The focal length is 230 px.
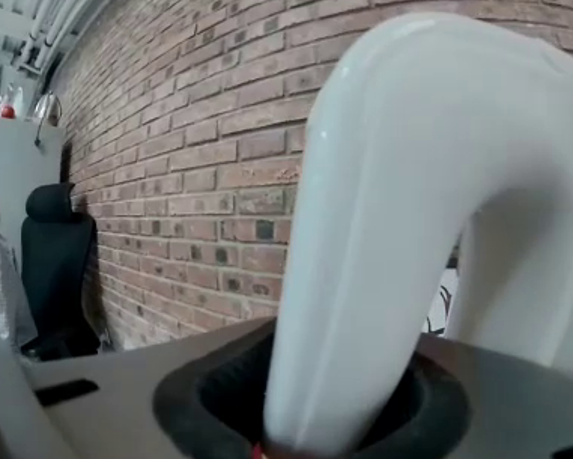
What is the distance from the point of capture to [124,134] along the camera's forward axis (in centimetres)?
70.4

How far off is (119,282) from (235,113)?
775 millimetres

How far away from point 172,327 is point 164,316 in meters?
0.04

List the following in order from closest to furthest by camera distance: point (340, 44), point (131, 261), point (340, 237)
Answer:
1. point (340, 237)
2. point (340, 44)
3. point (131, 261)

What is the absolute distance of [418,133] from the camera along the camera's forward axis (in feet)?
0.16

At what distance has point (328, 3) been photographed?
343 mm

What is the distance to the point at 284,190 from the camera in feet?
1.42

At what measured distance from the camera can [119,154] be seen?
723mm

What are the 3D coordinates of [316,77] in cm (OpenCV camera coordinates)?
(5.2, -29.0, 37.6)

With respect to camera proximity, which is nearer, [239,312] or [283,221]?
[283,221]

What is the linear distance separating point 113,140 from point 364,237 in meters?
1.04

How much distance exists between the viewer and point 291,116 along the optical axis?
40.7cm

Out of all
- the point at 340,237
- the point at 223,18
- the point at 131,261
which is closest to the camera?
the point at 340,237

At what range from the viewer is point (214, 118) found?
498 mm

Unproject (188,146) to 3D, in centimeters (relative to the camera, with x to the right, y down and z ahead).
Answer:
(-25.5, -20.8, 54.4)

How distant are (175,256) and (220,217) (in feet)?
0.67

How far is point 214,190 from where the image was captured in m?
0.51

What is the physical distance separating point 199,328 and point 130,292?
1.231 ft

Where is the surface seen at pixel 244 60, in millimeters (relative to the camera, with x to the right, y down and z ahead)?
(-107, -388, 447)

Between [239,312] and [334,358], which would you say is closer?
[334,358]

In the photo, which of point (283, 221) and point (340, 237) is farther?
point (283, 221)

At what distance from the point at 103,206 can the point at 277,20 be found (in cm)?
92.1

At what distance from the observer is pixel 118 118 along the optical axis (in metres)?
0.73
